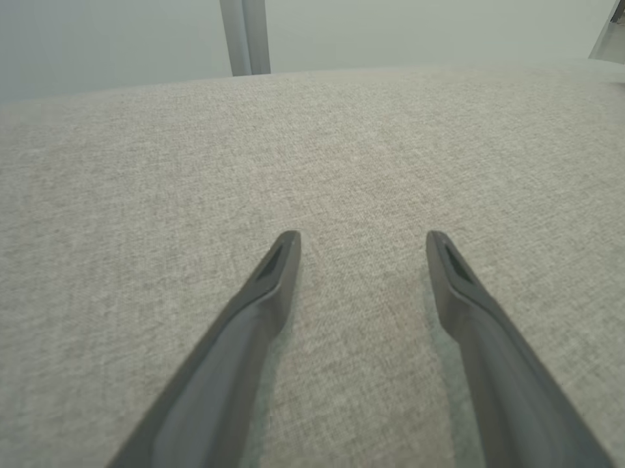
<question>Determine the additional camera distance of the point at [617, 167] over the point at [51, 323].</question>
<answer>56mm</answer>
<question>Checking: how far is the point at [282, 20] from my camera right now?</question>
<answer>537mm</answer>
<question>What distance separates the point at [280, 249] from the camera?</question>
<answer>97mm</answer>
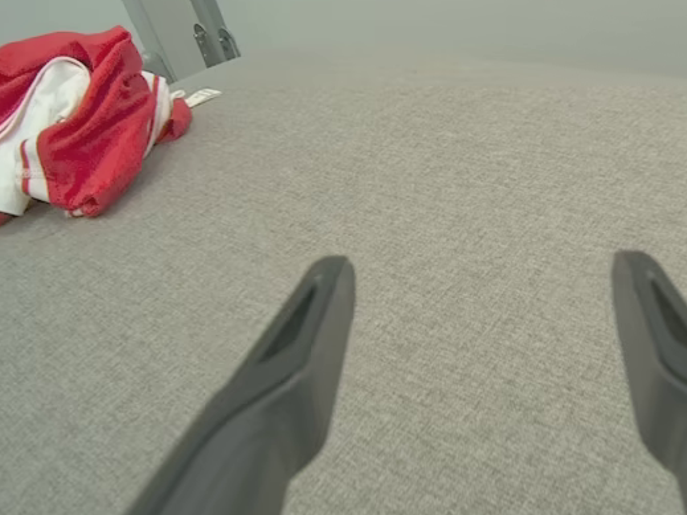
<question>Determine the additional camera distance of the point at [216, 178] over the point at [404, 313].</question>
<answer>139mm</answer>
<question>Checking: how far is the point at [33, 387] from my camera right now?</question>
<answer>294mm</answer>
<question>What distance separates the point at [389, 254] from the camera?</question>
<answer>282mm</answer>
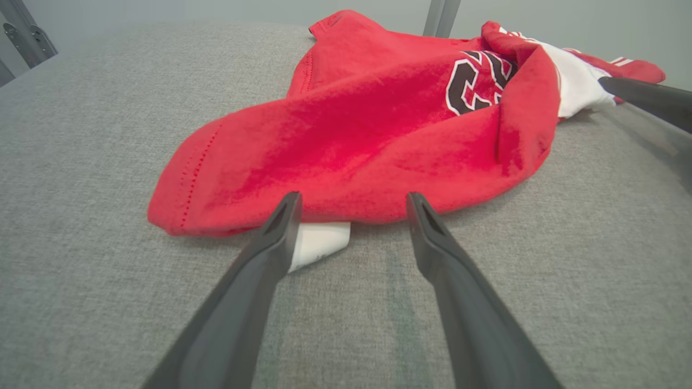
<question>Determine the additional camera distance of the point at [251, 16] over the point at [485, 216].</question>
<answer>463mm</answer>
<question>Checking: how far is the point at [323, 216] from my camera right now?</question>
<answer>120mm</answer>
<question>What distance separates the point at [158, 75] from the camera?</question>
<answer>219mm</answer>
